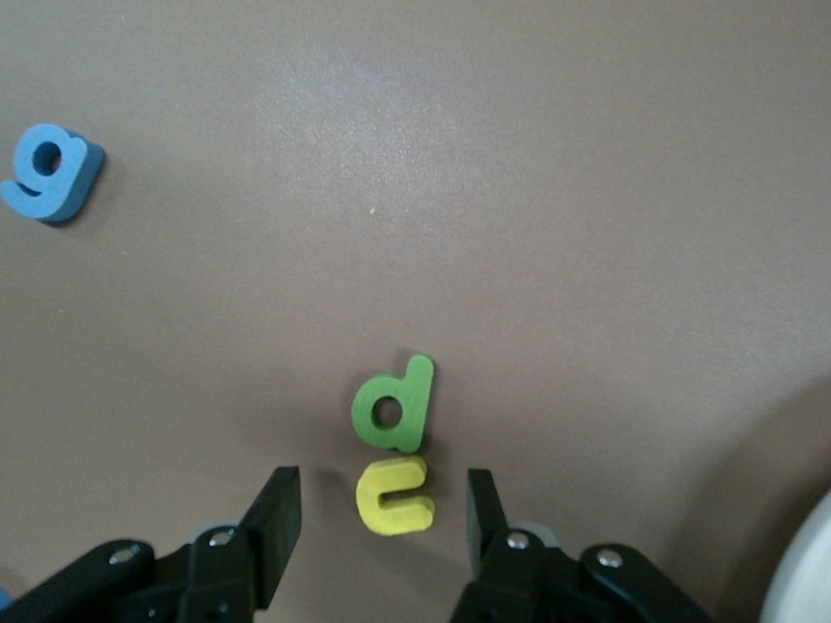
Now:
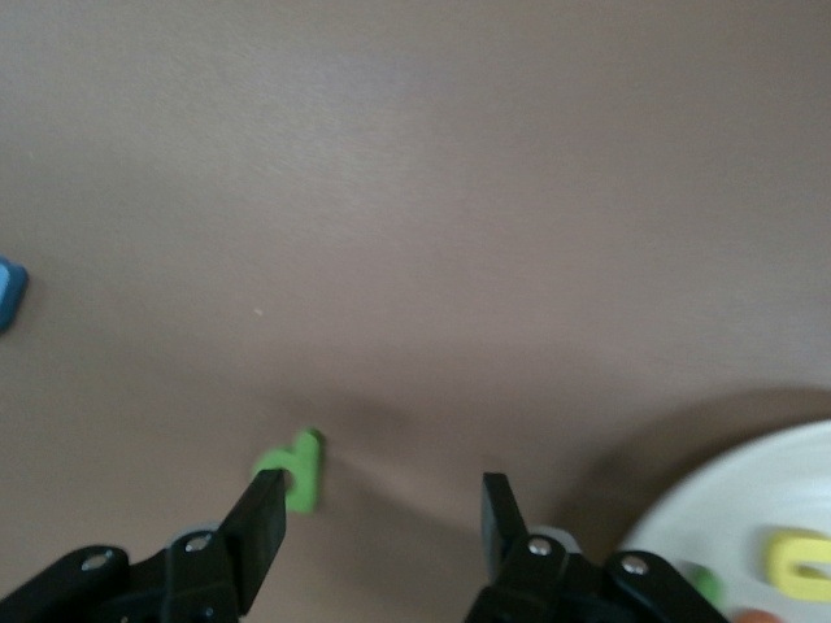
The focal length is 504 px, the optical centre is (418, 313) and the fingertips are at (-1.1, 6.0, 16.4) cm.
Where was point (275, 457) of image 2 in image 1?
[382, 385]
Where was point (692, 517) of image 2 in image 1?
out of view
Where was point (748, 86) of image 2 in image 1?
out of view
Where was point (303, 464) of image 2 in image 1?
[414, 392]
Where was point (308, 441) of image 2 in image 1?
[421, 366]
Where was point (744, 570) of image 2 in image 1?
out of view
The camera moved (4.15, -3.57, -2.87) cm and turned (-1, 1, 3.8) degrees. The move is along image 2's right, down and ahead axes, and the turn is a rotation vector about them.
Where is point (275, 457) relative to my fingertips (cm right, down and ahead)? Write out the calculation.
In image 1: (382, 385)
Lens distortion: small
Without the rotation = (382, 385) rotated by (1, -1, -3.8) degrees = (378, 379)
Disparity in x = 378 - 275 = 103 px
Pixels from centre = 378 - 418 = -40 px
Depth = (focal length * move right - pixels from centre * move ahead) / disparity = (504 * 4.15 - (-40) * (-2.87)) / 103 = (2091.6 - 114.8) / 103 = 1976.8 / 103 = 19.2 cm
Right of the camera = (x - centre x) * depth / focal length = (275 - 418) * 19.2 / 504 = -5.4 cm
Down from the camera = (y - centre y) * depth / focal length = (457 - 313) * 19.2 / 504 = 5.5 cm
From the fingertips = (right, down, depth) - fingertips = (-5.4, 5.5, 19.2) - (-1.1, 6.0, 16.4) = (-4.3, -0.5, 2.8) cm
Between the fingers? no
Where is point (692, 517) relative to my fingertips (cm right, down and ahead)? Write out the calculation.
In image 1: out of view, so can't triangulate
Estimated depth ~ 18.5 cm
Right of the camera ~ 10.2 cm
Down from the camera ~ 7.6 cm
From the fingertips = (right, down, depth) - fingertips = (10.2, 7.6, 18.5) - (-1.1, 6.0, 16.4) = (11.3, 1.6, 2.1) cm
Between the fingers? no
